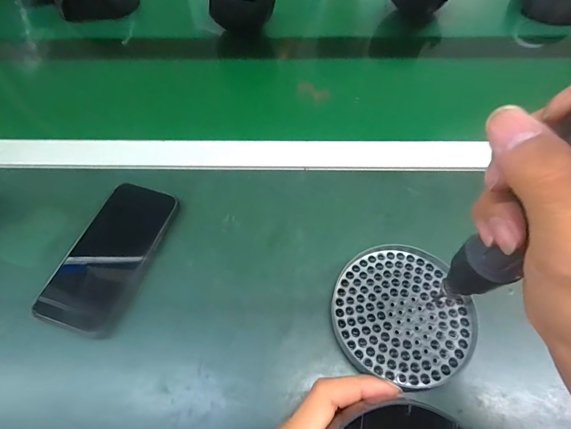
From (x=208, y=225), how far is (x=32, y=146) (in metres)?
0.27

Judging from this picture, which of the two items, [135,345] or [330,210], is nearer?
[135,345]

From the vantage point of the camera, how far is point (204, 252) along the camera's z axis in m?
0.32

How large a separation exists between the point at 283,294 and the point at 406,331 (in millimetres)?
108

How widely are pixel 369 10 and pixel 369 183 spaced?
1031mm

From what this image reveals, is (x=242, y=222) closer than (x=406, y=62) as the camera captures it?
Yes

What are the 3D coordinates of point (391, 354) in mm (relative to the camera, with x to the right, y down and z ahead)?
(83, 110, 263)

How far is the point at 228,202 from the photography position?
0.35 meters

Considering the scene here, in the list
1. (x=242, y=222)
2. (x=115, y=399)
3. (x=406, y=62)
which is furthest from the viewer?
(x=406, y=62)

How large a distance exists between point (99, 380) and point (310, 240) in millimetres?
216

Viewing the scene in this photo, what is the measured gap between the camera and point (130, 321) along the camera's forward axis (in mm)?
289

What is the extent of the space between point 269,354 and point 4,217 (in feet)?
0.98

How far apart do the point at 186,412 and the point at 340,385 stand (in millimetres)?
132

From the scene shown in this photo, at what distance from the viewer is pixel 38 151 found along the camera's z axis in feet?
1.35

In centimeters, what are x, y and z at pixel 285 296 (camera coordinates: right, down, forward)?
(0.0, 7.5, 30.4)

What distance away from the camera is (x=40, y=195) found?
1.175ft

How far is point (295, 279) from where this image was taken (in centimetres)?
31.3

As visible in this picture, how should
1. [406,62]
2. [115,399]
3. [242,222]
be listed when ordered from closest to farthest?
[115,399]
[242,222]
[406,62]

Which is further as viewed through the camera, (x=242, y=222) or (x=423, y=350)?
(x=242, y=222)

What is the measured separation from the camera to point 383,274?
11.70 inches

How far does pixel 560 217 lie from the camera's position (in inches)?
4.57

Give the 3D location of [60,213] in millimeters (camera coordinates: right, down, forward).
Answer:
(-230, -1, 341)

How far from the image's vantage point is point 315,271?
1.046 feet
